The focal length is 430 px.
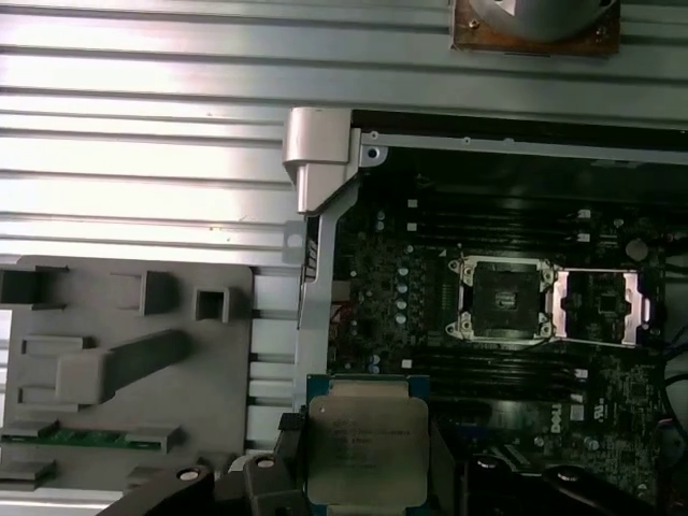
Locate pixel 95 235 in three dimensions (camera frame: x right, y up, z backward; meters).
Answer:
(-0.232, 0.025, -0.398)

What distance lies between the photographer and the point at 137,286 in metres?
0.388

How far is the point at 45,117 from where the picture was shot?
0.403 metres

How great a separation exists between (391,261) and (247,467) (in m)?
0.280

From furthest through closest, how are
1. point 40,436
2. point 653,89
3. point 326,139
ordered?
point 653,89
point 40,436
point 326,139

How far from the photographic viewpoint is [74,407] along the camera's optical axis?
1.215ft

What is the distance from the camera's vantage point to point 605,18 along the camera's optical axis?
1.299ft

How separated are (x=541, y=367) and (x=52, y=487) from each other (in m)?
0.448

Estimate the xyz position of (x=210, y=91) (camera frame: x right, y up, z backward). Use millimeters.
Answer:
(-125, 162, -404)

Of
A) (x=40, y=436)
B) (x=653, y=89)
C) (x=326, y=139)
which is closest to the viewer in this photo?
(x=326, y=139)

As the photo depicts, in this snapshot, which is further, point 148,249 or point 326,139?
point 148,249

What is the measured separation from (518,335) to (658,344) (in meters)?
0.126

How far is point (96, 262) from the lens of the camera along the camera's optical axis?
0.390 m

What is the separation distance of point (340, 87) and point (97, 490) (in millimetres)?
431

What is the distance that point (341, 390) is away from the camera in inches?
6.04

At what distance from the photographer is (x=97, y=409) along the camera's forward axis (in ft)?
1.254

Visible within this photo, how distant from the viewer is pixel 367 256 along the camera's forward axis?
14.77 inches

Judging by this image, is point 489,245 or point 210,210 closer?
point 489,245

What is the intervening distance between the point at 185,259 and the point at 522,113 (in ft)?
1.139

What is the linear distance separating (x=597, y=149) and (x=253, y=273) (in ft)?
0.937

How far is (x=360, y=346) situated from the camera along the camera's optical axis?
36.9 cm

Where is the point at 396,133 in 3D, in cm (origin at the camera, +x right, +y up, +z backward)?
(2.9, 6.9, -22.9)

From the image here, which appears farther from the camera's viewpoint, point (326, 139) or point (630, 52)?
point (630, 52)
